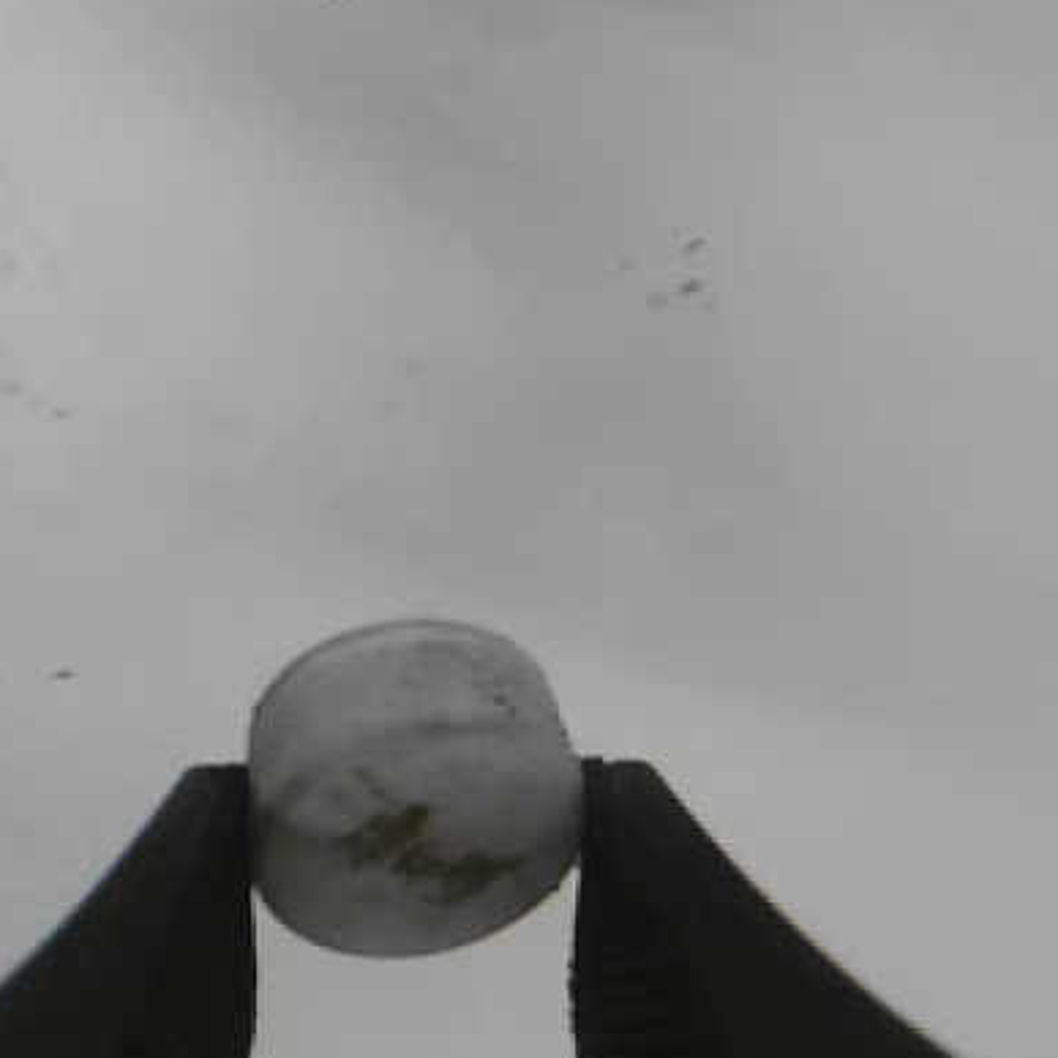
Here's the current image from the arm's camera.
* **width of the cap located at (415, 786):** 2.8 cm.
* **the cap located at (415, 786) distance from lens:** 11.2 cm.
